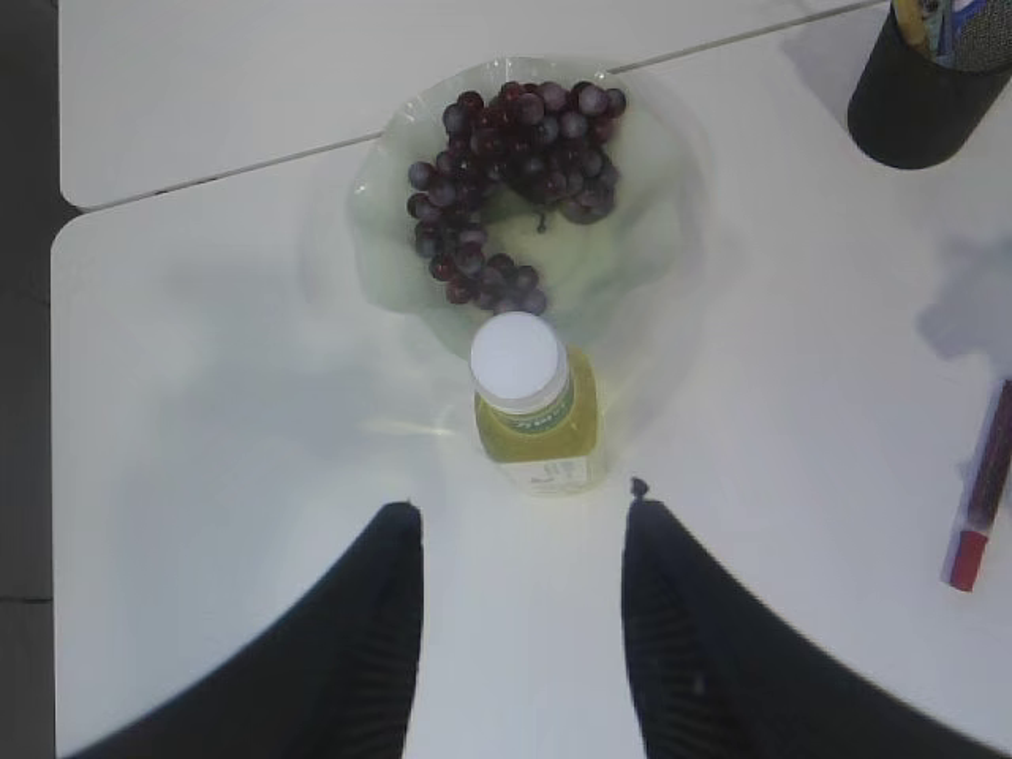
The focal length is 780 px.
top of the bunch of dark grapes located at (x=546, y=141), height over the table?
10.1cm.
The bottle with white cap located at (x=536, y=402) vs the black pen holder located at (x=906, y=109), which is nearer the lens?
The bottle with white cap.
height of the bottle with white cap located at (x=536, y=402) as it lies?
20.6cm.
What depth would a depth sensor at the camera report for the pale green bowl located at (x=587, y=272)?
54.2cm.
